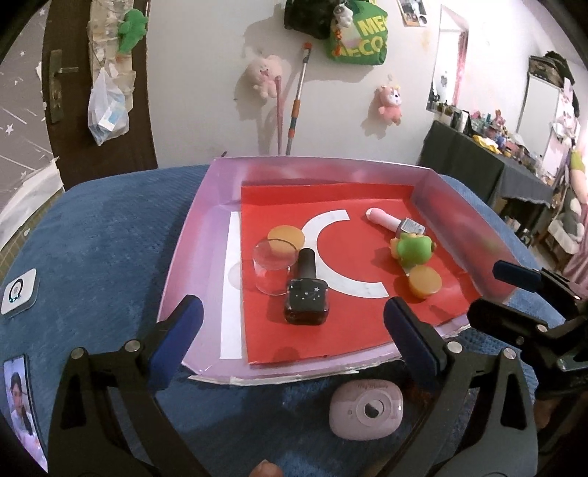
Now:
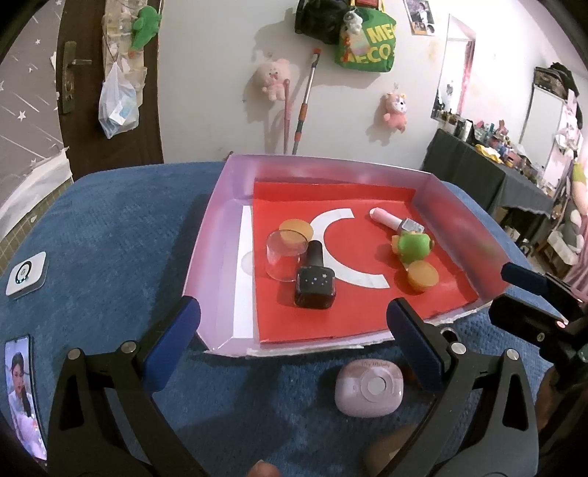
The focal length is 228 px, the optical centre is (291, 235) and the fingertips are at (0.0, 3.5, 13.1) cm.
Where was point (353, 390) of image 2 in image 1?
[348, 414]
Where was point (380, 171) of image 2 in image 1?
[376, 168]
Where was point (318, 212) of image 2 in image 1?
[311, 216]
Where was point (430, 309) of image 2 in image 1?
[433, 318]
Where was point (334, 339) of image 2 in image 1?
[328, 357]
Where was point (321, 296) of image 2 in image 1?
[313, 313]
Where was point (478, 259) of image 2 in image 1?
[482, 258]
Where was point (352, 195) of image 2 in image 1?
[347, 195]
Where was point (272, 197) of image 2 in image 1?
[261, 201]
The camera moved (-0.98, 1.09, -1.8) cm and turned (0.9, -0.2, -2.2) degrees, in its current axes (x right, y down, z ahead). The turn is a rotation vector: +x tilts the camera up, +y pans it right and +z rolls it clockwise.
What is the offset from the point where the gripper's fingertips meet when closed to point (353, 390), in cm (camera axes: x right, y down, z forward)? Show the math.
Same point in image 1: (348, 414)
Lens distortion: too large to triangulate
Depth by eye ≈ 12.0 cm
Right of the camera ≈ 4.0 cm
Down from the camera ≈ 10.2 cm
From the fingertips = (right, down, depth) − fingertips = (4.0, 10.2, 12.0) − (0.0, 3.5, 13.1) = (4.0, 6.7, -1.1) cm
Between the fingers? no
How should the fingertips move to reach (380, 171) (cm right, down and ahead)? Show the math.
Same point in image 1: (376, 168)
Lens distortion: small
With the camera's turn undone = (376, 168) rotated by (-0.9, 0.2, 2.2) degrees = (379, 175)
Parallax in y = 175 − 171 = 4 px, too small to triangulate
Depth by eye ≈ 30.4 cm
Right of the camera ≈ 12.8 cm
Down from the camera ≈ -9.2 cm
From the fingertips = (right, down, depth) − fingertips = (12.8, -9.2, 30.4) − (0.0, 3.5, 13.1) = (12.8, -12.7, 17.3) cm
Between the fingers? no
